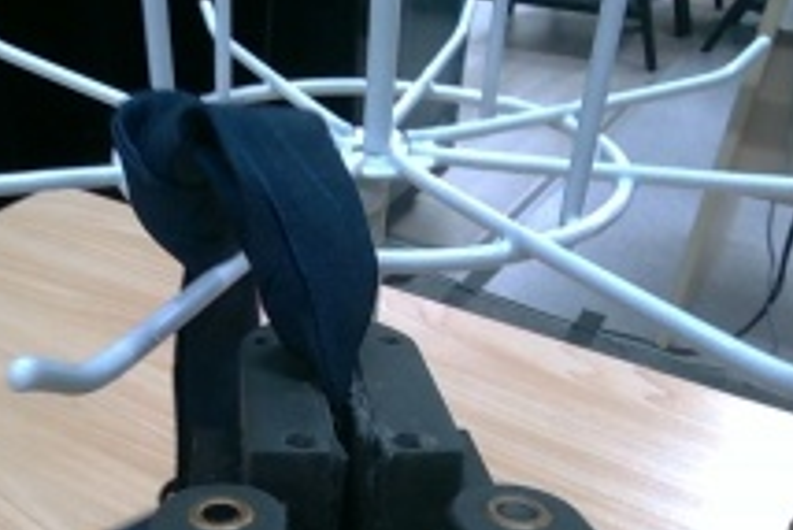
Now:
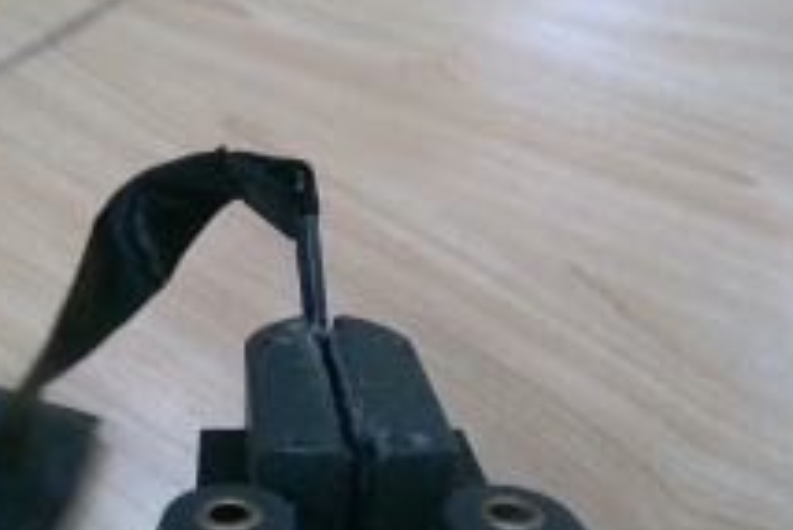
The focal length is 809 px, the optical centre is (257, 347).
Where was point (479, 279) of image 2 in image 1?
out of view
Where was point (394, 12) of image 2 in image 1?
[56, 358]
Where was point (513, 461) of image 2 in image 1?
out of view
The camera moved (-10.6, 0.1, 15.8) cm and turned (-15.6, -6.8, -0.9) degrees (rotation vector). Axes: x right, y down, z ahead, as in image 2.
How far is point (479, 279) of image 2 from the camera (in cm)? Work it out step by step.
Same point in image 1: out of view, so can't triangulate
Depth: about 20.5 cm
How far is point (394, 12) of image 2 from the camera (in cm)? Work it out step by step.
Same point in image 1: (56, 358)
Lens distortion: small
With the camera's turn undone = (56, 358) rotated by (15.6, 6.8, 0.9) degrees = (153, 132)
Shift in x = 153 - 394 = -241 px
Pixels from centre = 153 - 257 = -104 px
Depth = (focal length * move right - pixels from centre * move ahead) / shift = (809 * (-10.6) - (-104) * 15.8) / (-241) = (-8575.4 - (-1643.2)) / (-241) = -6932.2 / (-241) = 28.8 cm
